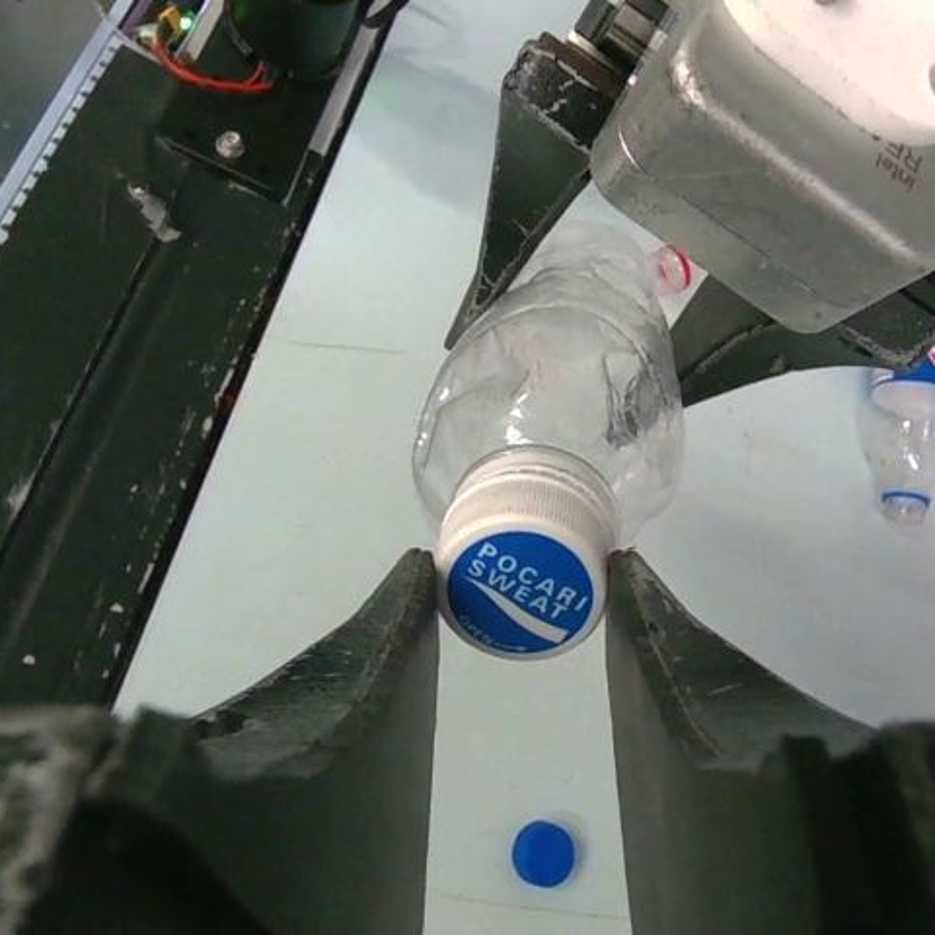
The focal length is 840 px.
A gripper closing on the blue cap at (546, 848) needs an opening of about 1.3 in.
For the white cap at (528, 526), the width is 1.1 in.
